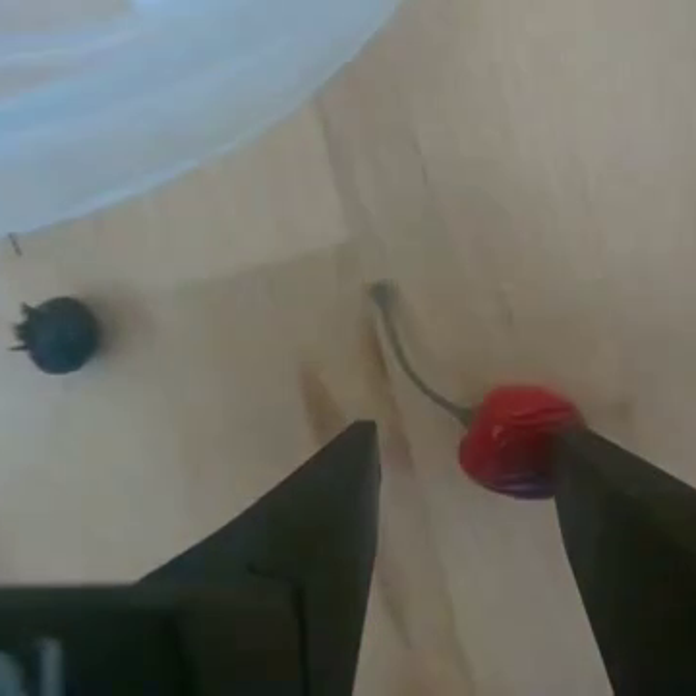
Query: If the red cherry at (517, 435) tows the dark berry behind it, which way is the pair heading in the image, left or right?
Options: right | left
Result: right
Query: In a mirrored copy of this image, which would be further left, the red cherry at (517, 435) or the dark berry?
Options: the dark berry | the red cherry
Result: the red cherry
